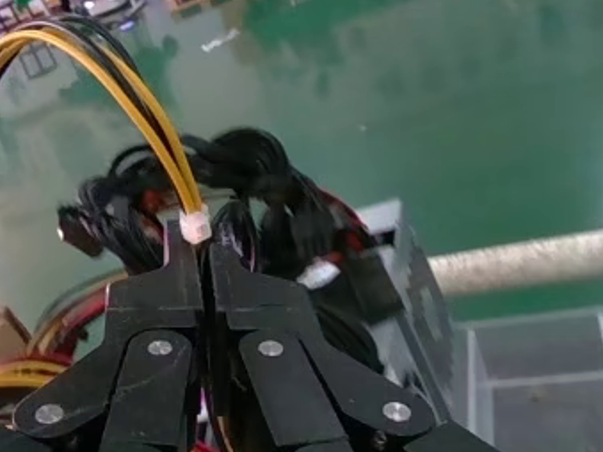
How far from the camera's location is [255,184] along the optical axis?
0.365m

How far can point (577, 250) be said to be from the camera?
517 mm

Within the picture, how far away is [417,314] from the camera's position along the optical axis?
0.431 m

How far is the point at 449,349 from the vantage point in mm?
475

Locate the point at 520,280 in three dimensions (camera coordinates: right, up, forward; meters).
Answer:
(0.135, -0.035, 0.528)

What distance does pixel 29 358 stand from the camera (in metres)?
0.386

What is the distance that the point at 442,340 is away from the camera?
463 mm

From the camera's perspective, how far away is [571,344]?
49.9 cm

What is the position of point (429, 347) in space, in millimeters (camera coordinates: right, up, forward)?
(65, -65, 432)

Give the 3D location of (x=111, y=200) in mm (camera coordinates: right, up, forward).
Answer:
(-86, 12, 342)

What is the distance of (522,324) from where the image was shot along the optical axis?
0.505 meters

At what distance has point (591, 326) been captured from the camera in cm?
49.6
